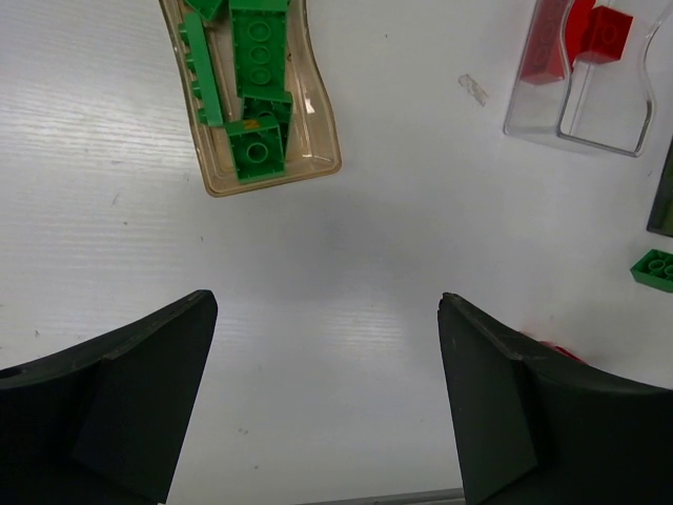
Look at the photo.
Is the green brick @ (256, 144) less than 0.098 metres from where the fingers end? (Y/N) N
